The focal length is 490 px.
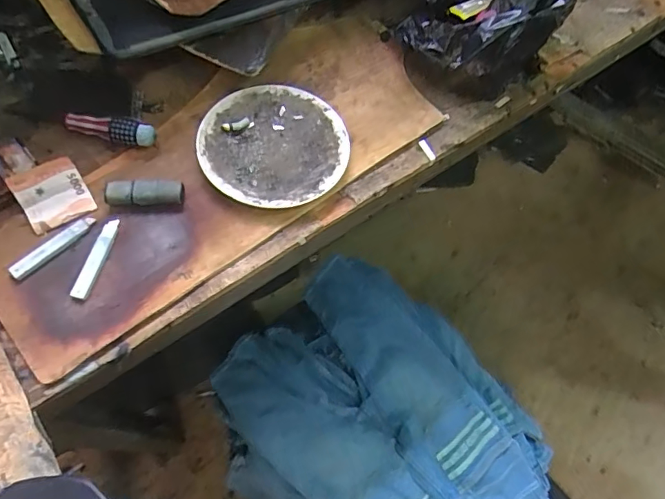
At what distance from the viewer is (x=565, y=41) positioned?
715mm

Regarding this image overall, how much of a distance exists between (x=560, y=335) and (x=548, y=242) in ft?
1.039

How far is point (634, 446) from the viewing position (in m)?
1.258

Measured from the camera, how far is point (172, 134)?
1.901 ft

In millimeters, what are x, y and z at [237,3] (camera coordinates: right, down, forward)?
(-111, -289, 570)

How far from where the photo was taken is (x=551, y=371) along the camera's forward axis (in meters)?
1.314

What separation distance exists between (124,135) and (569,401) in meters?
1.266

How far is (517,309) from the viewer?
1.343 m

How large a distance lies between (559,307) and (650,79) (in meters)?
0.973

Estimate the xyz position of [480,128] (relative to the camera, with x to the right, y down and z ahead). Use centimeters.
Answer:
(19.5, -15.9, 63.9)

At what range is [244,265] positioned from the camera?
520mm

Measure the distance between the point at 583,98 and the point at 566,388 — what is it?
42.24 inches

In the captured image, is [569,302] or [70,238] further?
[569,302]

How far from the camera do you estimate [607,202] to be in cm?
157.2

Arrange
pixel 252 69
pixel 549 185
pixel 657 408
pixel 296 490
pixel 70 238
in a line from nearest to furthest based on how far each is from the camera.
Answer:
pixel 70 238
pixel 252 69
pixel 296 490
pixel 657 408
pixel 549 185

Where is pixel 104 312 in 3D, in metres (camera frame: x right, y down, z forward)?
(-0.226, 0.063, 0.481)

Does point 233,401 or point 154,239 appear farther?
point 233,401

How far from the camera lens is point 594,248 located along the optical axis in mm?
1508

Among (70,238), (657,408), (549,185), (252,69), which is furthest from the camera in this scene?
(549,185)

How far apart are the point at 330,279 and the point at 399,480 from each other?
37.4 cm

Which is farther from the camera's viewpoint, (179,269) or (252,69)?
(252,69)

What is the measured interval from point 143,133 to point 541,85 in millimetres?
531

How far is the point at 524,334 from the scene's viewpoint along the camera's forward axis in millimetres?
1321
